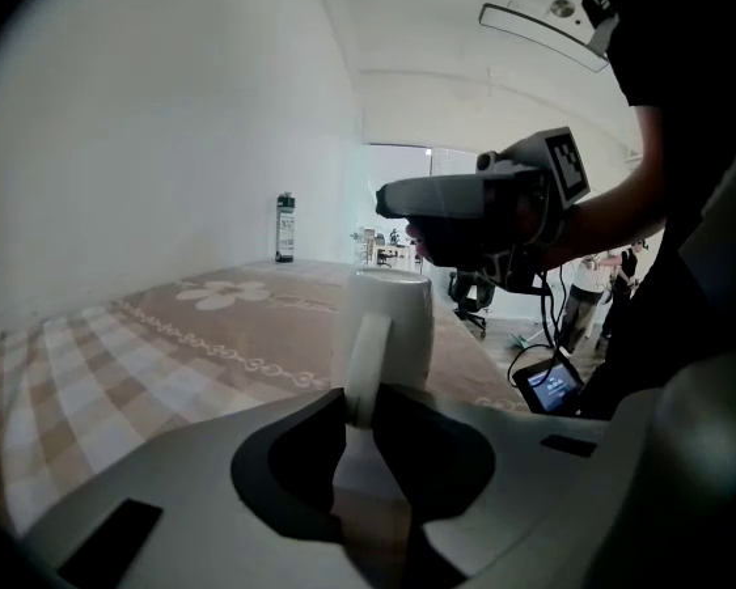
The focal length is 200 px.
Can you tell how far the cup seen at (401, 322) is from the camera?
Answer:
0.10 meters
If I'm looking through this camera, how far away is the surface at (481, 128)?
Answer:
2.02 meters
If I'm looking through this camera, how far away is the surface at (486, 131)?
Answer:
2.03 meters
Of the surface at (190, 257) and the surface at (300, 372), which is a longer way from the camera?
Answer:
The surface at (190, 257)
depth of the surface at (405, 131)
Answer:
2.15 meters
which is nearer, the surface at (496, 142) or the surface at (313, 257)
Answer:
The surface at (313, 257)
